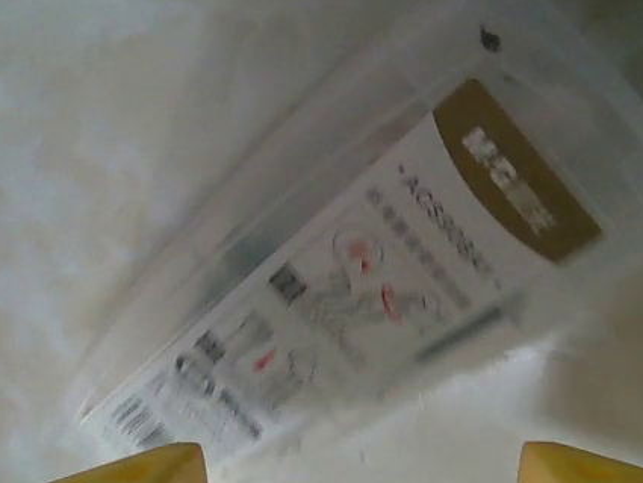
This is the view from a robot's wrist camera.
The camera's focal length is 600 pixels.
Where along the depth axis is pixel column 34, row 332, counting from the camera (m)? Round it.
Approx. 0.16 m.
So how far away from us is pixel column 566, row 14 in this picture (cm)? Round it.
Approx. 8 cm.
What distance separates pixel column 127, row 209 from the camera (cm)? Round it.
Approx. 12 cm.
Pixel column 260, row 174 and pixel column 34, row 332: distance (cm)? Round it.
Approx. 9 cm.
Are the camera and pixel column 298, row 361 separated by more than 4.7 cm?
Yes.
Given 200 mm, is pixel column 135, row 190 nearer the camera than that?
Yes.
